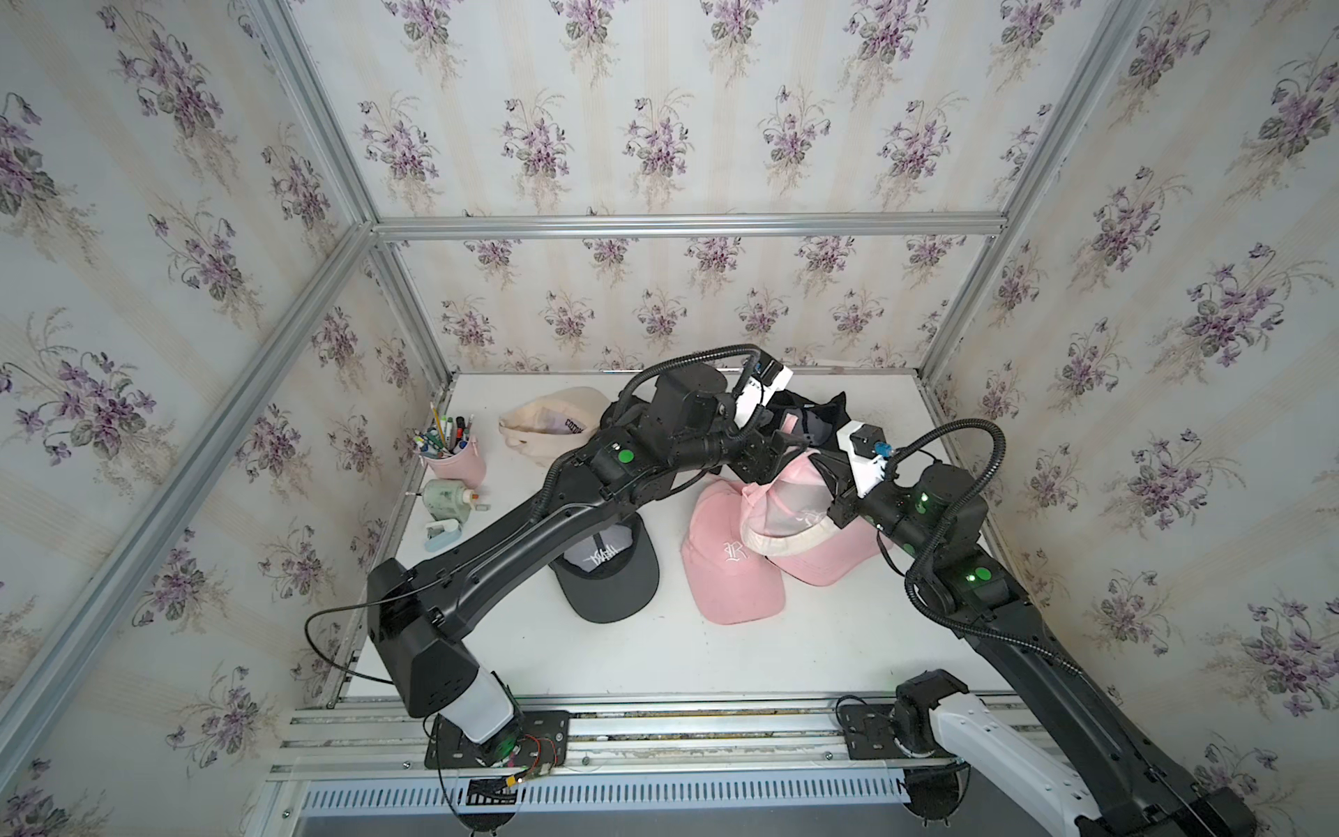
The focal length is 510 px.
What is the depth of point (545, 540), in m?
0.457
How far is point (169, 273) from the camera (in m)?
0.598
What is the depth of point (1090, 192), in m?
0.784
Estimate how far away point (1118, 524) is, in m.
0.776
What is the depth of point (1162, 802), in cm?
39.5
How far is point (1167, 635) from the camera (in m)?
0.700
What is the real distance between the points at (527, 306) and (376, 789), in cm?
89.1
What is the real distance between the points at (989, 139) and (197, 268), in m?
1.199
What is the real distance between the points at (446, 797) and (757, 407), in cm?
68.2
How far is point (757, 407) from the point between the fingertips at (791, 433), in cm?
5.6
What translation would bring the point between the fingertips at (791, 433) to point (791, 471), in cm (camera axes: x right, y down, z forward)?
1.9, 5.8, 7.8
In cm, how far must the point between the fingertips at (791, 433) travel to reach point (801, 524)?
20.5
